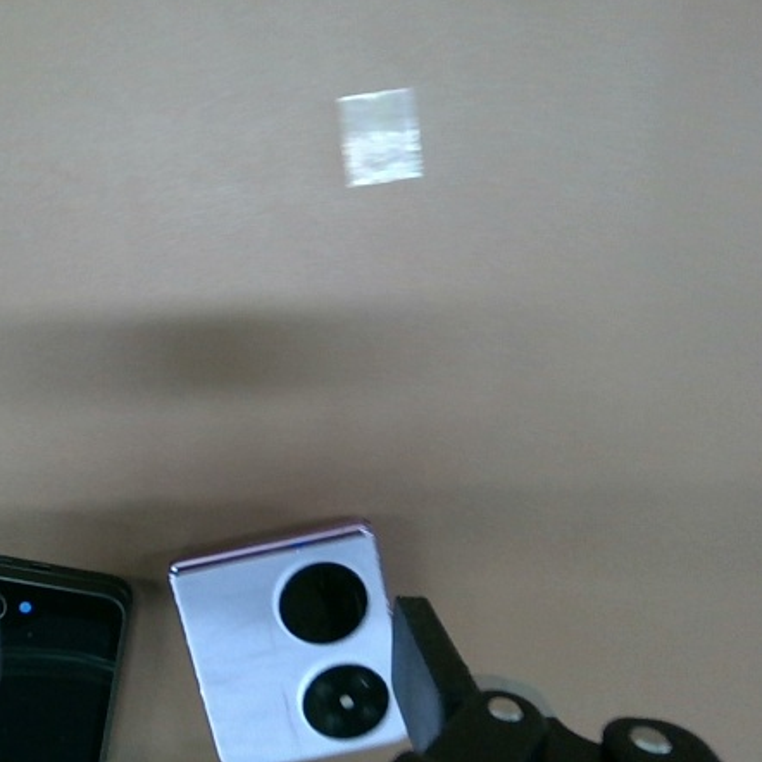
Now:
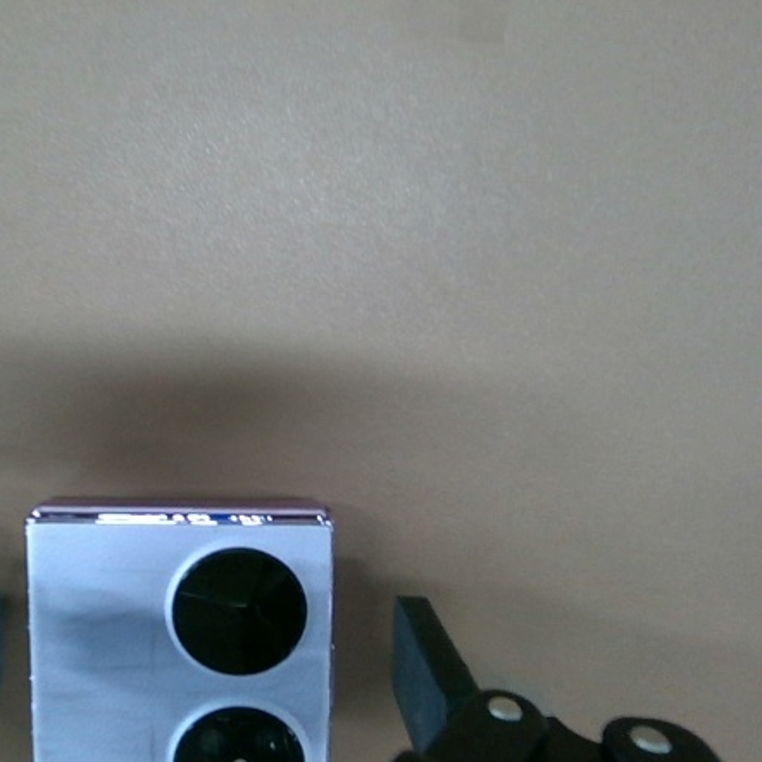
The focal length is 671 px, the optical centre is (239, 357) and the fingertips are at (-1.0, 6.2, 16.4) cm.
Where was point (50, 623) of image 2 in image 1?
[201, 637]
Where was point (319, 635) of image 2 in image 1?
[379, 606]
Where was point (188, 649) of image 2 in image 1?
[295, 633]
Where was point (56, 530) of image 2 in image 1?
[190, 577]
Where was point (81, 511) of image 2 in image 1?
[204, 561]
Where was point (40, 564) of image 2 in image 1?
[185, 602]
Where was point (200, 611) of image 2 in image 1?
[298, 607]
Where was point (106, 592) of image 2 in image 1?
[232, 609]
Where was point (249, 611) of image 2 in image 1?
[329, 600]
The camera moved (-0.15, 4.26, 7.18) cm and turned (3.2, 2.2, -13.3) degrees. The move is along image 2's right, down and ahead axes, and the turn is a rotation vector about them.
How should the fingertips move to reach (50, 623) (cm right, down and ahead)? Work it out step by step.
Match in image 1: (201, 637)
Lens distortion: small
Corrected for the turn = (201, 637) rotated by (-3.2, -2.2, 13.3) degrees = (104, 663)
Shift in x = 104 − 50 = 54 px
Pixels from centre = 104 − 239 = -135 px
Depth = (focal length × move right − pixels from centre × move ahead) ÷ shift = (671 × (-0.15) − (-135) × 7.18) ÷ 54 = (-100.65 − (-969.3)) ÷ 54 = 868.65 ÷ 54 = 16.1 cm
Right of the camera = (x − centre x) × depth ÷ focal length = (50 − 239) × 16.1 ÷ 671 = -4.5 cm
Down from the camera = (y − centre y) × depth ÷ focal length = (623 − 357) × 16.1 ÷ 671 = 6.4 cm
Offset = (right, down, depth) − fingertips = (-4.5, 6.4, 16.1) − (-1.0, 6.2, 16.4) = (-3.5, 0.2, -0.3) cm
Between the fingers? maybe
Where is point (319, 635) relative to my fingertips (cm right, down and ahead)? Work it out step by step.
Match in image 1: (379, 606)
Lens distortion: small
Corrected for the turn = (379, 606) rotated by (-3.2, -2.2, 13.3) degrees = (289, 671)
Shift in y = 671 − 635 = 36 px
Pixels from centre = 671 − 357 = 314 px
Depth = (focal length × move down − pixels from centre × move ahead) ÷ shift = (671 × 4.26 − 314 × 7.18) ÷ 36 = (2858.46 − 2254.52) ÷ 36 = 603.94 ÷ 36 = 16.8 cm
Right of the camera = (x − centre x) × depth ÷ focal length = (319 − 239) × 16.8 ÷ 671 = 2.0 cm
Down from the camera = (y − centre y) × depth ÷ focal length = (635 − 357) × 16.8 ÷ 671 = 7.0 cm
Offset = (right, down, depth) − fingertips = (2.0, 7.0, 16.8) − (-1.0, 6.2, 16.4) = (3.0, 0.8, 0.4) cm
Between the fingers? maybe
